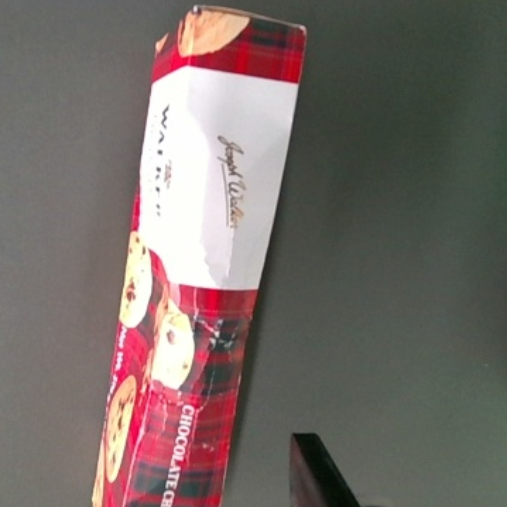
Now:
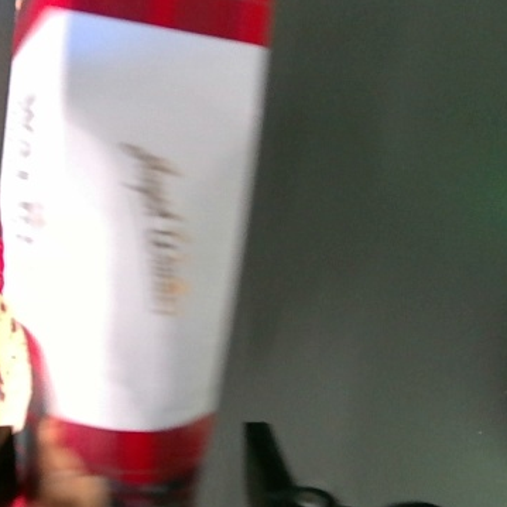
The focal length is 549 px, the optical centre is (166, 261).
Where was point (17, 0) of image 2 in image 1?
[157, 44]
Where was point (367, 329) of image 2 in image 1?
[394, 276]
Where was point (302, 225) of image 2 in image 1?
[346, 195]
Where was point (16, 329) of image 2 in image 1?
[145, 252]
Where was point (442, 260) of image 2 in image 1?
[457, 227]
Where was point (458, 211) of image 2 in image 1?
[471, 189]
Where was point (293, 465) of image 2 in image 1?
[333, 373]
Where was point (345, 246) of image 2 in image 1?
[378, 212]
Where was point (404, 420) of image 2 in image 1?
[422, 348]
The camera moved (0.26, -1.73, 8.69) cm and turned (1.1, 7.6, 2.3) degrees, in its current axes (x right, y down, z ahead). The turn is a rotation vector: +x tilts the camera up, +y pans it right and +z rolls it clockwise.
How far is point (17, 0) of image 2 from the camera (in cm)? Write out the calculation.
Same point in image 1: (157, 44)
Lens distortion: small
Without the rotation = (157, 44) rotated by (-1.1, -7.6, -2.3) degrees = (75, 56)
Disparity in x = 75 − 17 = 58 px
Pixels from centre = 75 − 166 = -91 px
Depth = (focal length × move right − pixels from centre × move ahead) / disparity = (549 × 0.26 − (-91) × 8.69) / 58 = (142.74 − (-790.79)) / 58 = 933.53 / 58 = 16.1 cm
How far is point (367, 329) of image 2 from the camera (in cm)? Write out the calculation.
Same point in image 1: (394, 276)
Lens distortion: small
Without the rotation = (394, 276) rotated by (-1.1, -7.6, -2.3) degrees = (313, 278)
Disparity in x = 313 − 367 = -54 px
Pixels from centre = 313 − 166 = 147 px
Depth = (focal length × move right − pixels from centre × move ahead) / disparity = (549 × 0.26 − 147 × 8.69) / (-54) = (142.74 − 1277.43) / (-54) = -1134.69 / (-54) = 21.0 cm
